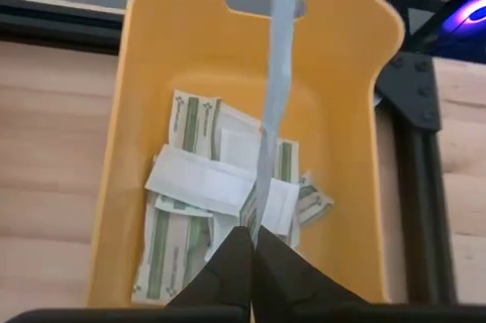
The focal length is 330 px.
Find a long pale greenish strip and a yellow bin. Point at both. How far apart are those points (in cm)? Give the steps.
Long pale greenish strip: pixel (161, 228), depth ≈ 19.3 cm
Yellow bin: pixel (194, 43), depth ≈ 21.1 cm
Gap across the image ≈ 11.9 cm
Depth gap = 21.1 - 19.3 = 1.8 cm
Straight-line distance = √(gap across the image² + depth gap²) = √(11.9² + 1.8²) = 12.0 cm
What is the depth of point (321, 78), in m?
0.219
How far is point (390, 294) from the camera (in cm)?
21.4
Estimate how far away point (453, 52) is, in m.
0.785
